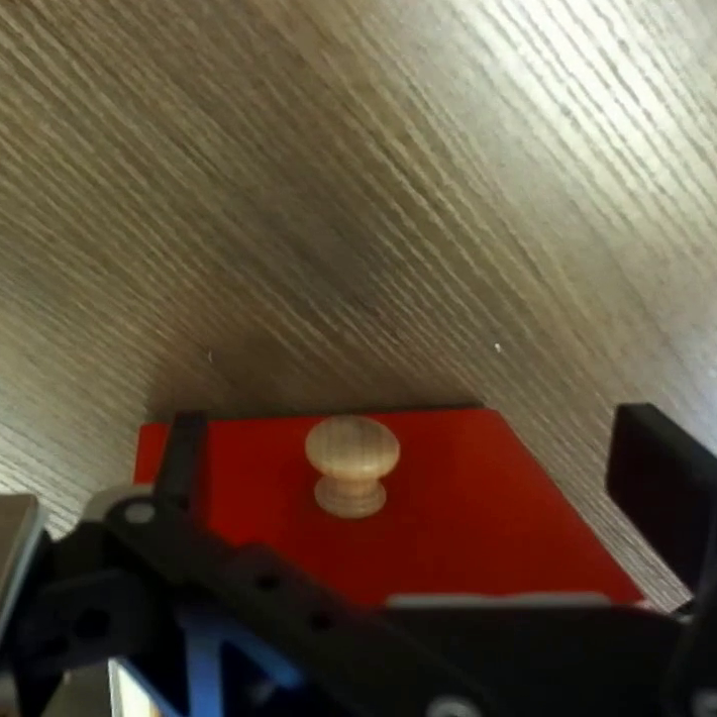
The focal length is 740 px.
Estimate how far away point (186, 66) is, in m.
0.19
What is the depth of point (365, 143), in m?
0.20
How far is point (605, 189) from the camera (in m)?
0.21
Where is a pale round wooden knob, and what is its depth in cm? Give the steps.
Position in the image: (352, 445)
Edges: (352, 415), (352, 517)
Size in the image = 517 - 415 = 102 px
Real size ~ 2.8 cm
Depth = focal length * real size / size in the image = 740 * 2.8 / 102 = 20.3 cm
